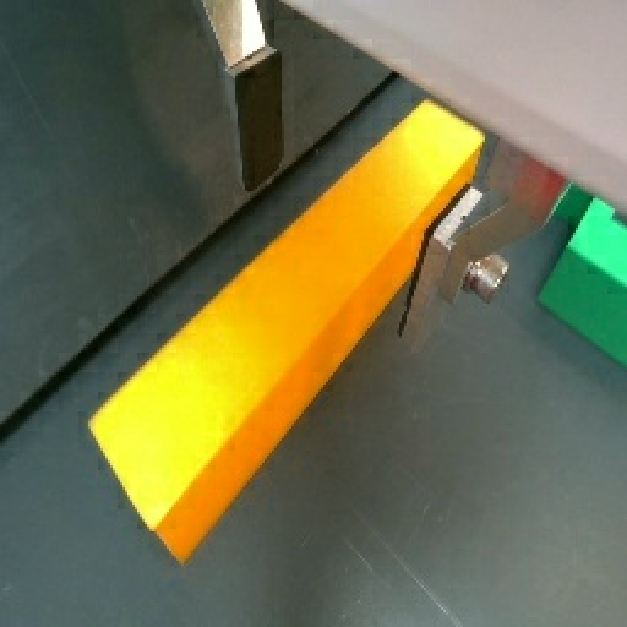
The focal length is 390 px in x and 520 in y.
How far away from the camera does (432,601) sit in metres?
0.132

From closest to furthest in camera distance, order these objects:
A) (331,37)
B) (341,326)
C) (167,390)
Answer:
(167,390) < (341,326) < (331,37)

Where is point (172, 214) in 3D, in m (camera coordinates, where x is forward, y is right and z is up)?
(0.188, -0.066, 0.038)

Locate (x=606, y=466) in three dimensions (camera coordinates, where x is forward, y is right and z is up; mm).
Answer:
(155, 122, -46)

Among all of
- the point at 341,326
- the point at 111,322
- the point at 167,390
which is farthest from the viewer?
the point at 111,322

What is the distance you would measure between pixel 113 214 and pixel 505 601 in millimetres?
196

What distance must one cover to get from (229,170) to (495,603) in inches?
7.33

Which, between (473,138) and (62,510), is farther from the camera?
(473,138)

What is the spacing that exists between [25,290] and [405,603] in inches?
6.78

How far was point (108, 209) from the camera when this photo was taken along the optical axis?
0.564 feet

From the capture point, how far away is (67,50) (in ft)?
0.530

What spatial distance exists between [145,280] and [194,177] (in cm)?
4.6

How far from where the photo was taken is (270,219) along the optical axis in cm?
21.7

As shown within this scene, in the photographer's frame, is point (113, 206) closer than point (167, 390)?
No

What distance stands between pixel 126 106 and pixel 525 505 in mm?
213

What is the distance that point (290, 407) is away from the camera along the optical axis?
15.0 centimetres

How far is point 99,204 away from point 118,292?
0.100ft

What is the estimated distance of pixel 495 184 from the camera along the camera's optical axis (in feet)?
0.311

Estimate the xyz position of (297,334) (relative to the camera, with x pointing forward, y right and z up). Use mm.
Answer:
(139, -3, -5)

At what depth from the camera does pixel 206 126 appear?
0.197m

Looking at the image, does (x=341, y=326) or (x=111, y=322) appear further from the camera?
(x=111, y=322)

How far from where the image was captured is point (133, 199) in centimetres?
17.8

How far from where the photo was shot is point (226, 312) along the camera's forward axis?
0.143m
